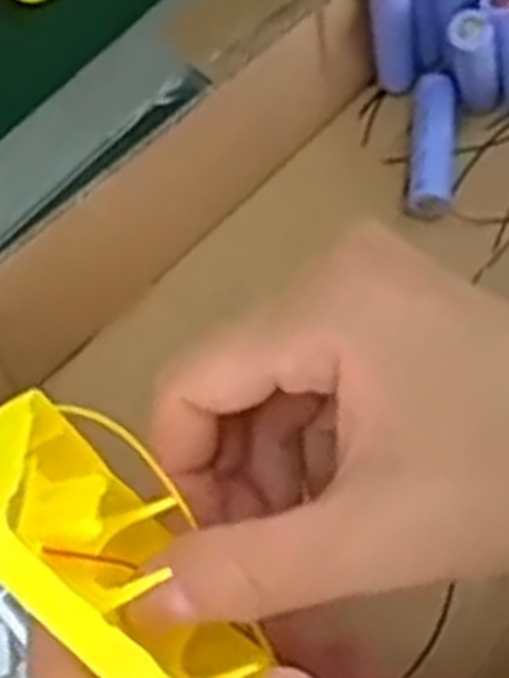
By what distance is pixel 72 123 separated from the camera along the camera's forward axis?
0.523m

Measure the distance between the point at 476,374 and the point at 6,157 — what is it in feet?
1.058

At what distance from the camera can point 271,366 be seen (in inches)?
9.83

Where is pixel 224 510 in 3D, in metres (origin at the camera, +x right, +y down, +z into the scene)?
(-0.007, 0.041, 0.274)

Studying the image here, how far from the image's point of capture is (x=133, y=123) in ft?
1.751

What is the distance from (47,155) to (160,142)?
10.1cm

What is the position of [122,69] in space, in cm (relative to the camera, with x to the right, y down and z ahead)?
(-6.2, -12.6, 52.5)

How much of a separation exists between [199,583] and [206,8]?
1.189 feet

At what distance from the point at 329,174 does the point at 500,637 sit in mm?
228

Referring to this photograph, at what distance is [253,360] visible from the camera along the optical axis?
0.819ft

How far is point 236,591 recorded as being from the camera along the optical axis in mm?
245

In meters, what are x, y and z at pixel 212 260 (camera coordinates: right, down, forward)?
(-0.018, -0.034, 0.493)

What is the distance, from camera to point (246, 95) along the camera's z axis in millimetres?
458

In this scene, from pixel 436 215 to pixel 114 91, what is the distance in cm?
15.9

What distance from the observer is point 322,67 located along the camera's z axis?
1.585 ft

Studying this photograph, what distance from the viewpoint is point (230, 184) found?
1.541ft

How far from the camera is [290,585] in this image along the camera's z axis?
24.5 cm
